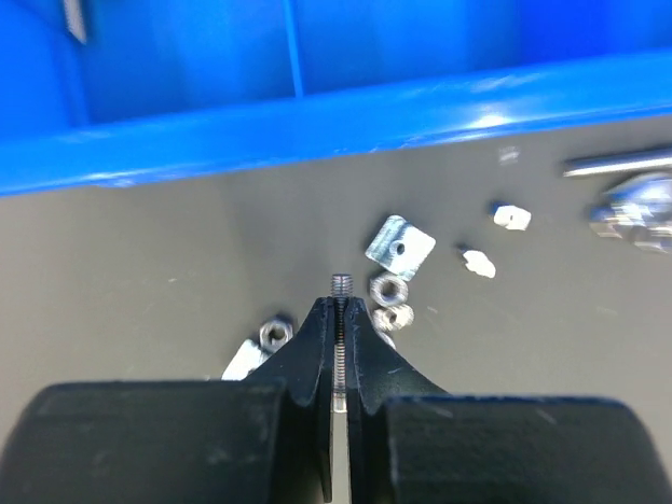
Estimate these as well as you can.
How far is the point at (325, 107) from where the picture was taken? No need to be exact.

Somewhere near 4 inches.

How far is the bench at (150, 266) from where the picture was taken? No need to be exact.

Somewhere near 7 inches.

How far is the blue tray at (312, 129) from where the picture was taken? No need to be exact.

Somewhere near 4 inches.

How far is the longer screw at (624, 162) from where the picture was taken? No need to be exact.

Somewhere near 7 inches.

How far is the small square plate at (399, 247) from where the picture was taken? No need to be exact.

Somewhere near 7 inches.

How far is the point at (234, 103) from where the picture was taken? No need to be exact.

Somewhere near 6 inches.

